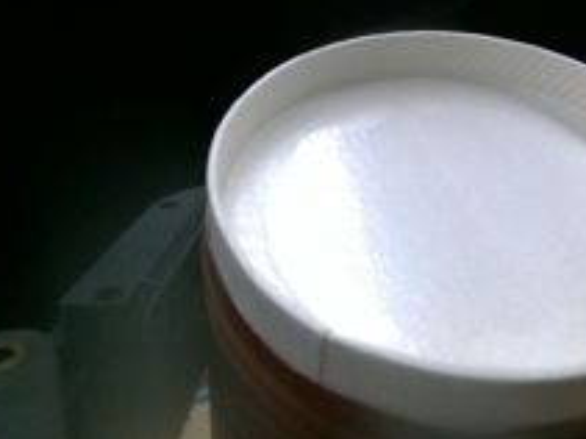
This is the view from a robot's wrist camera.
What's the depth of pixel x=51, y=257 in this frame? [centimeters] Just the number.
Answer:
133.5
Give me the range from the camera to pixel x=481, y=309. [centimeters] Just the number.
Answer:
7.3
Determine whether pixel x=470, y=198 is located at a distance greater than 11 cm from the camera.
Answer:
no
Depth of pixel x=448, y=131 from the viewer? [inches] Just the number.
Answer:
3.7
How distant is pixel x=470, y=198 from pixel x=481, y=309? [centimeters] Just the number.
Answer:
1.9
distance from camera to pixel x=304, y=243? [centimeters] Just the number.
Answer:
8.1
